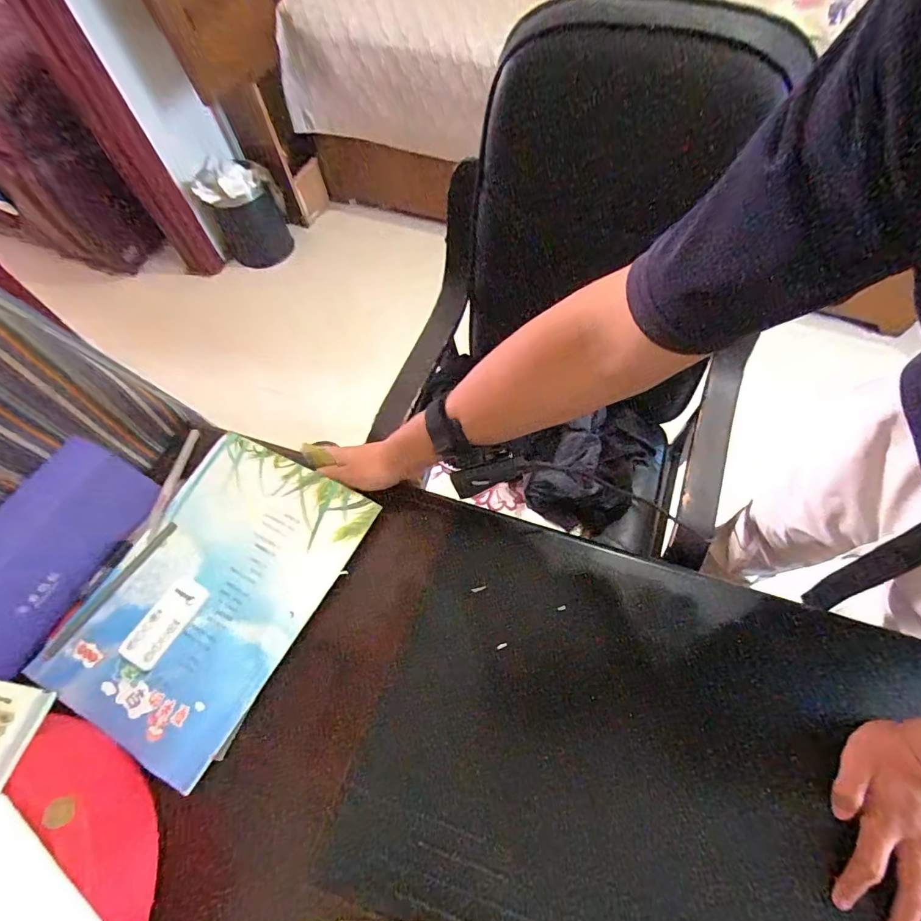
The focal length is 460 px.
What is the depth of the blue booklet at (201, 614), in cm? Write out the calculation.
Opposite edges: (315, 471), (107, 735)
Actual size: about 33.0 cm
Size in the image = sqrt((315 - 107)^2 + (735 - 471)^2) = 336 px
Distance from the camera = focal length * actual size / size in the image = 460 * 33.0 / 336 = 45.2 cm
